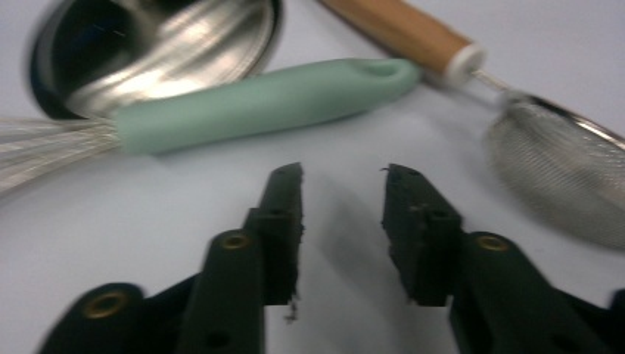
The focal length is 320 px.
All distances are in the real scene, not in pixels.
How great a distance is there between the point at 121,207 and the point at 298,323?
92 mm

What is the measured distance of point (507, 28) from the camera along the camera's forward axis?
0.159 metres

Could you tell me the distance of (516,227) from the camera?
0.398 feet

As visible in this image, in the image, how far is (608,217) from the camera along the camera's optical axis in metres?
0.108

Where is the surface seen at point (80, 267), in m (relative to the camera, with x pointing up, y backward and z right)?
(-0.038, -0.132, -0.096)

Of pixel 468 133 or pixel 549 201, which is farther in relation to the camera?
pixel 468 133

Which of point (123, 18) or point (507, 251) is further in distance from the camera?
point (123, 18)

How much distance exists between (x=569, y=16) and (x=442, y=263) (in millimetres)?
162

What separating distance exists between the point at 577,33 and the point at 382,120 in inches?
4.16

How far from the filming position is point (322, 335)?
0.114m

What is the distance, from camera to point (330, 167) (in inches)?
5.46

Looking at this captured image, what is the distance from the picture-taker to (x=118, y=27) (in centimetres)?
17.6

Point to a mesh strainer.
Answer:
[560, 177]

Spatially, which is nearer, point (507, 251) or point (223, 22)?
point (507, 251)

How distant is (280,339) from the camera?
11.4cm

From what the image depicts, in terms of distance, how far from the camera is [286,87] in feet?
0.433

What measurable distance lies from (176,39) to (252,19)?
0.042m

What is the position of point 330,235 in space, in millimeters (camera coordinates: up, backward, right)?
(-23, -127, 8)

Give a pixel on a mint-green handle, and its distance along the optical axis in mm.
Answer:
(258, 103), 133 mm
